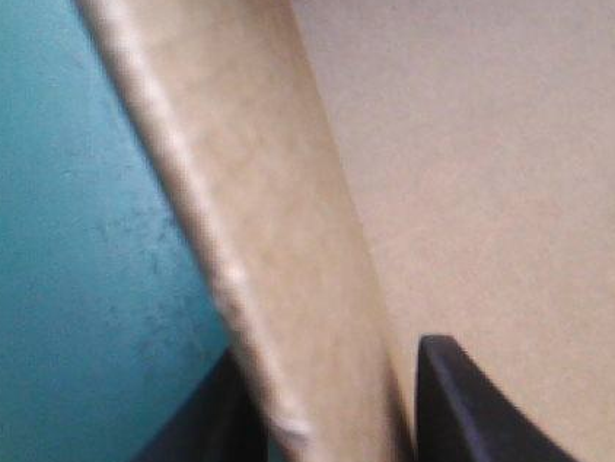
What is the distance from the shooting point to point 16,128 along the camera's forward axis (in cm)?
31.5

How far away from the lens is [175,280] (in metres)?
0.312

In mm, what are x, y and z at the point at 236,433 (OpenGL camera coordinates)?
(-9, -25, -92)

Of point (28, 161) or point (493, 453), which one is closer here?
point (493, 453)

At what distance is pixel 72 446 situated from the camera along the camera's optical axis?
29.4cm

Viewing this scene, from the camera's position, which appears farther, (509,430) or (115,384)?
(115,384)

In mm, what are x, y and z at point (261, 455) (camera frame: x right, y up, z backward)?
(-7, -33, -107)

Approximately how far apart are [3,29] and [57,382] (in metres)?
0.155

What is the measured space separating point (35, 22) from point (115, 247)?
0.108 metres

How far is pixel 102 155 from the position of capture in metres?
0.318

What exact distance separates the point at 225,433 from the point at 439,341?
0.133ft

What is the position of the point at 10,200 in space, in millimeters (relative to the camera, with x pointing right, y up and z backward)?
(-124, 13, -309)

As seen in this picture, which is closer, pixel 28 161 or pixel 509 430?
pixel 509 430

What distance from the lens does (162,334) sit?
0.307 meters

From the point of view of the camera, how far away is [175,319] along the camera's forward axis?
1.014 feet

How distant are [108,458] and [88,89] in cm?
15.7

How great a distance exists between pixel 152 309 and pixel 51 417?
56 mm

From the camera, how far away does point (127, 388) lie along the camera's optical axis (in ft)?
0.989

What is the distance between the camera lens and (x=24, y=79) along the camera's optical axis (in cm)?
32.0

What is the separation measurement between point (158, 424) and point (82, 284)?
0.216ft

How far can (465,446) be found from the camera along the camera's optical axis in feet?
0.277
